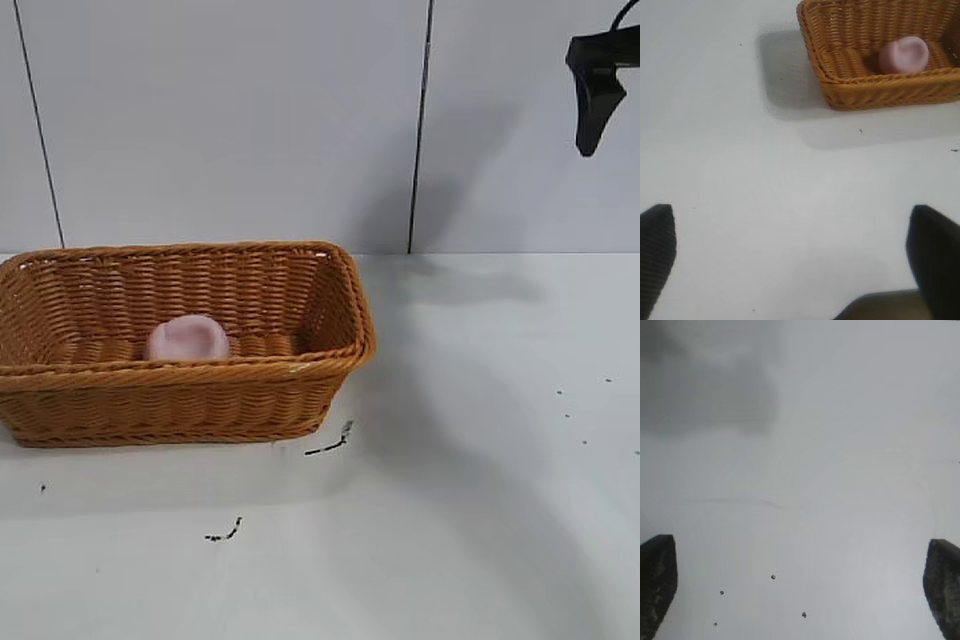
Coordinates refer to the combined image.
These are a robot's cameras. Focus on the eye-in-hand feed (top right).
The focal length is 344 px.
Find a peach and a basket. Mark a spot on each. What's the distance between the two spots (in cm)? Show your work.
Peach: at (903, 54), depth ≈ 44.7 cm
Basket: at (844, 80), depth ≈ 36.6 cm
Offset across the image ≈ 10.1 cm
Depth offset = 44.7 - 36.6 = 8.1 cm
Straight-line distance = √(offset across the image² + depth offset²) = √(10.1² + 8.1²) = 12.9 cm
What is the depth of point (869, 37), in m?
0.50
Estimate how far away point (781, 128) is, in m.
0.42
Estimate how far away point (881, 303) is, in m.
0.31
